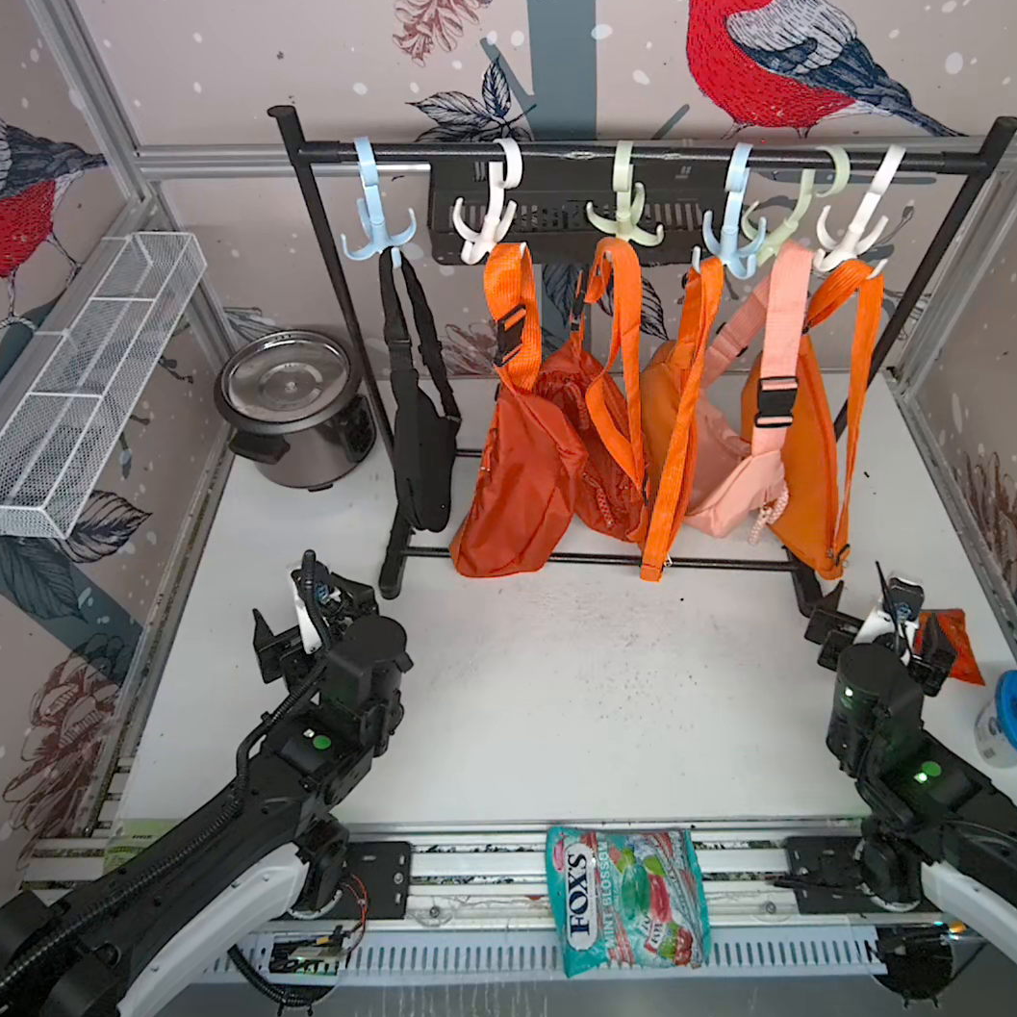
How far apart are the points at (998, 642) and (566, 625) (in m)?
0.568
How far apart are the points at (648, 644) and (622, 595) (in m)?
0.078
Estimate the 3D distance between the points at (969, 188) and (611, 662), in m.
0.653
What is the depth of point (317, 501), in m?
1.075
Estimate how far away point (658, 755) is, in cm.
83.5
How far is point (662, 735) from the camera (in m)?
0.847
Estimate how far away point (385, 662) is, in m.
0.622
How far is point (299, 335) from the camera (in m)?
1.043
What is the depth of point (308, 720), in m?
0.640
